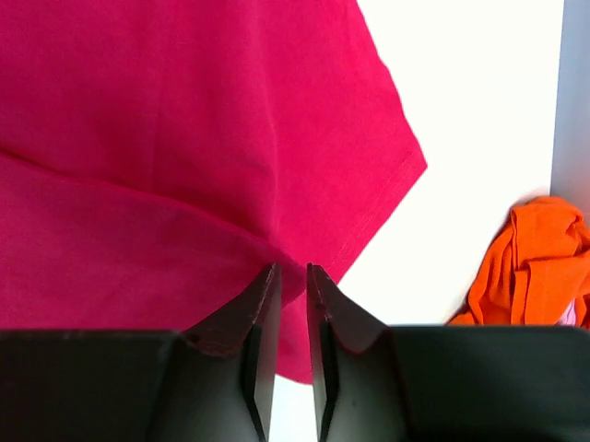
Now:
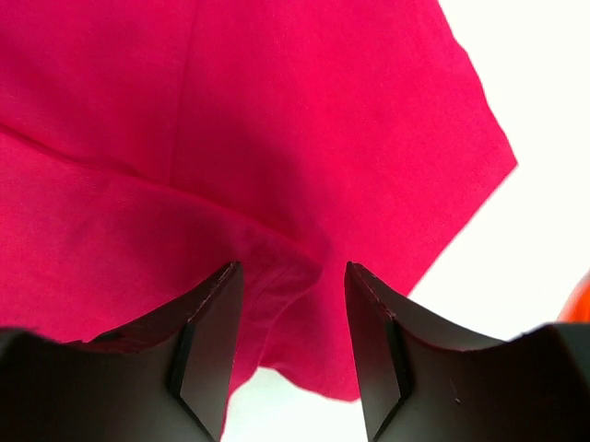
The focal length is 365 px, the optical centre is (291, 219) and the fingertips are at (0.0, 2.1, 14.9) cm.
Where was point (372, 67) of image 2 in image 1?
[312, 79]
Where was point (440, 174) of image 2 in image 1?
[366, 175]
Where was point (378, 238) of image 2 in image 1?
[317, 232]
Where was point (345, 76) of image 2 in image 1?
[290, 87]
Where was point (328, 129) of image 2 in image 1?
[276, 135]
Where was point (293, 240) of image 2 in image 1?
[253, 235]
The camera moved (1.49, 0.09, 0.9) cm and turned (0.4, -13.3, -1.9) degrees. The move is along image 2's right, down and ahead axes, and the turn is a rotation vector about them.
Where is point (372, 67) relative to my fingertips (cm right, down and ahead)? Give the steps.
In image 1: (312, 79)
Lens distortion: small
Corrected for the turn = (312, 79) rotated by (-0.4, 13.3, 1.9) degrees = (404, 78)
Disparity in x = 404 - 372 = 32 px
Pixels from centre = 404 - 291 = 113 px
Depth = (focal length * move right - pixels from centre * move ahead) / disparity = (365 * 1.49 - 113 * 0.9) / 32 = (543.85 - 101.7) / 32 = 442.15 / 32 = 13.8 cm
Right of the camera = (x - centre x) * depth / focal length = (372 - 291) * 13.8 / 365 = 3.1 cm
Down from the camera = (y - centre y) * depth / focal length = (67 - 219) * 13.8 / 365 = -5.7 cm
From the fingertips = (right, down, depth) - fingertips = (3.1, -5.7, 13.8) - (0.0, 2.1, 14.9) = (3.1, -7.8, -1.1) cm
Would closing now pinch that exact spot? no
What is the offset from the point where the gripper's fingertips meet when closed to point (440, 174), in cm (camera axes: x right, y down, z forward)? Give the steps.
In image 1: (366, 175)
Lens distortion: small
Corrected for the turn = (366, 175) rotated by (-0.4, 13.3, 1.9) degrees = (462, 178)
Disparity in x = 462 - 440 = 22 px
Pixels from centre = 462 - 291 = 171 px
Depth = (focal length * move right - pixels from centre * move ahead) / disparity = (365 * 1.49 - 171 * 0.9) / 22 = (543.85 - 153.9) / 22 = 389.95 / 22 = 17.7 cm
Right of the camera = (x - centre x) * depth / focal length = (440 - 291) * 17.7 / 365 = 7.2 cm
Down from the camera = (y - centre y) * depth / focal length = (174 - 219) * 17.7 / 365 = -2.2 cm
From the fingertips = (right, down, depth) - fingertips = (7.2, -2.2, 17.7) - (0.0, 2.1, 14.9) = (7.2, -4.3, 2.8) cm
Would closing now pinch that exact spot? no
